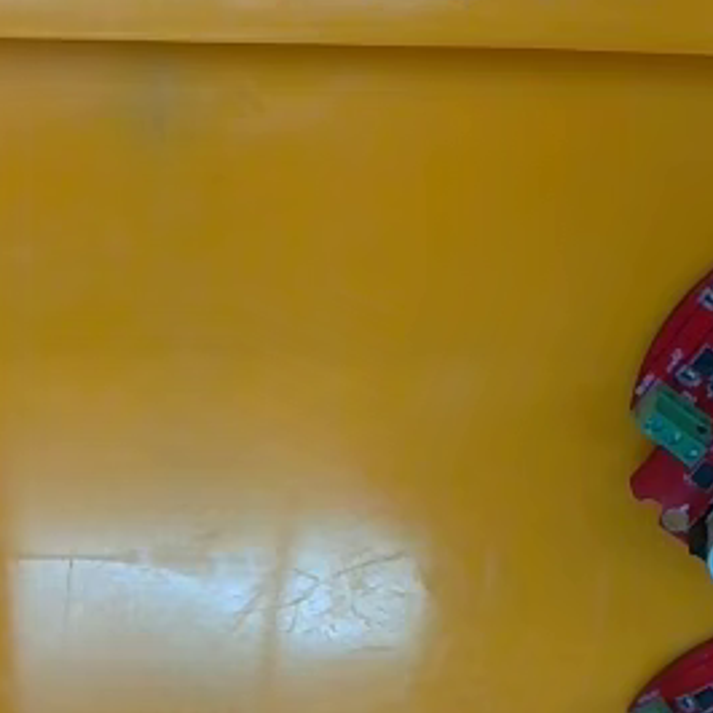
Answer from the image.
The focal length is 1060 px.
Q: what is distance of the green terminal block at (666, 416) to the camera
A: 23.1 centimeters.
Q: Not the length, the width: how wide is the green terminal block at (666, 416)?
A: 1.8 centimeters.
